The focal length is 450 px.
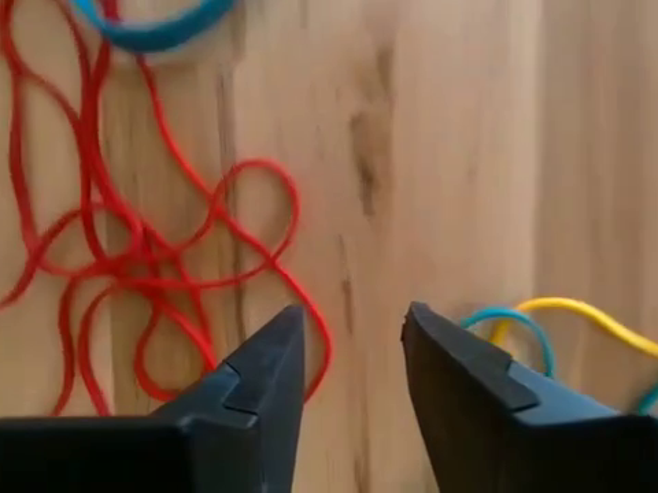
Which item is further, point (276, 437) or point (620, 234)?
point (620, 234)

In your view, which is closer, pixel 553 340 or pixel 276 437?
pixel 276 437

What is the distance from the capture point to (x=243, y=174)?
0.131 m

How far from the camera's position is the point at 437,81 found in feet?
0.429

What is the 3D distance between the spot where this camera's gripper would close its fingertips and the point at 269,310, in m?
0.036

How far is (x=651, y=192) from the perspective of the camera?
13.4cm

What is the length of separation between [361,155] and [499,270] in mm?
54

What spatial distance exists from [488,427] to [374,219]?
0.078 meters

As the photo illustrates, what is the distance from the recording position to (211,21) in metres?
0.127

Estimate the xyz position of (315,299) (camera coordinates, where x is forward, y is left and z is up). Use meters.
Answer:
(0.134, 0.004, -0.016)

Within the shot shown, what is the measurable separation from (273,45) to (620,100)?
4.08 inches

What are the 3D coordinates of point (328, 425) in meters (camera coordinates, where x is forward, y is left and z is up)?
(0.137, 0.000, -0.055)

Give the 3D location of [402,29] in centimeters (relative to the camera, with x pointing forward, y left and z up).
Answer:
(12.9, -2.1, 6.3)

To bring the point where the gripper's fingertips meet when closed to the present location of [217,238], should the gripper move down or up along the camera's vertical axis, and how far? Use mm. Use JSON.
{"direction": "up", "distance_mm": 21}

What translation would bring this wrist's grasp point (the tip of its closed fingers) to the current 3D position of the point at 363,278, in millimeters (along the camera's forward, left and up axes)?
(25, -3, 9)

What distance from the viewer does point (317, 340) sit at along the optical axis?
0.443ft

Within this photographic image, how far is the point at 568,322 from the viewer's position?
0.136 metres

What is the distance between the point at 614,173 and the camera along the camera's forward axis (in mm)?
133

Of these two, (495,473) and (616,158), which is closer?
(495,473)

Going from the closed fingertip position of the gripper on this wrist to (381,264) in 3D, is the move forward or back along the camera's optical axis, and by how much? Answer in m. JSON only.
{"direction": "forward", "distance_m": 0.025}

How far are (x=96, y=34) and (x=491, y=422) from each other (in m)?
0.142

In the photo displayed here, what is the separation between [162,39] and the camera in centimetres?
12.6

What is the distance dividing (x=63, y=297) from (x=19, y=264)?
1.7 cm

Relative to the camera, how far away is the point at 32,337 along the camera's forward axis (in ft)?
0.439

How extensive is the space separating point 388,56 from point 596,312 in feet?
0.324
